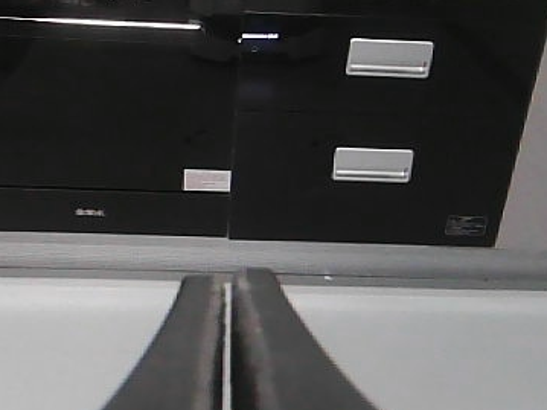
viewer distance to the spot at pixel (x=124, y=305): 159 cm
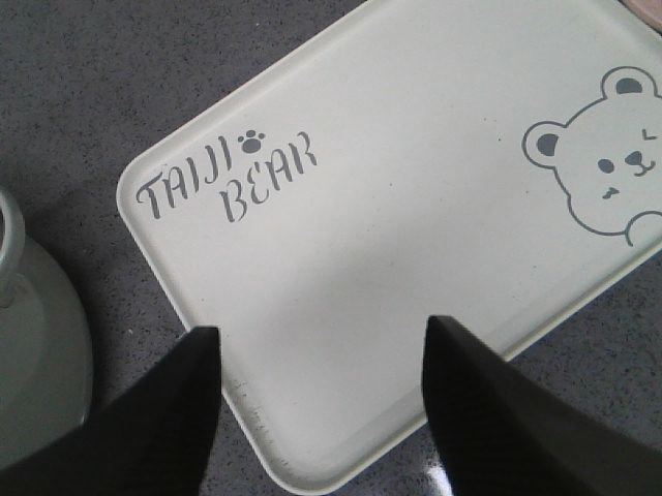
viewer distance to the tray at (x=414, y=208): 35 cm
